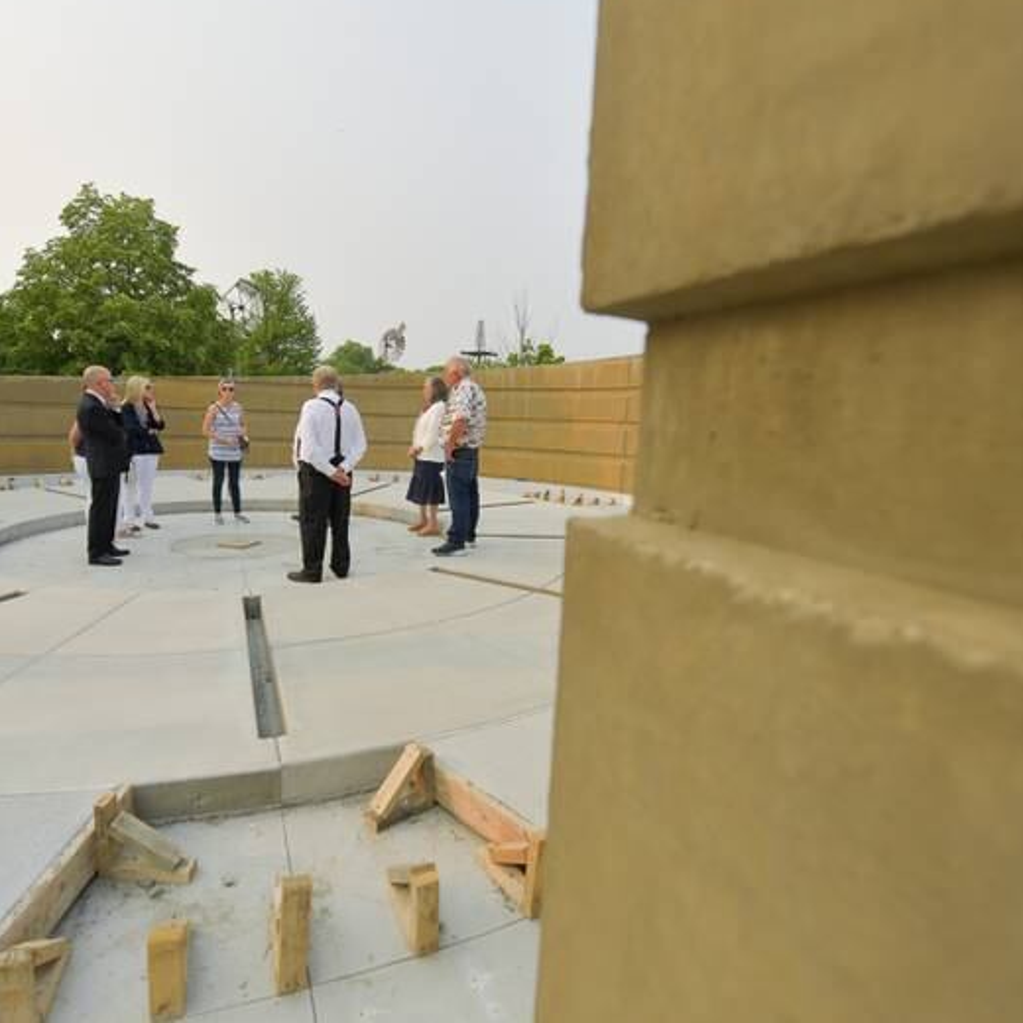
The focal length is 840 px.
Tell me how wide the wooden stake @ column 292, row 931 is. 0.10 m
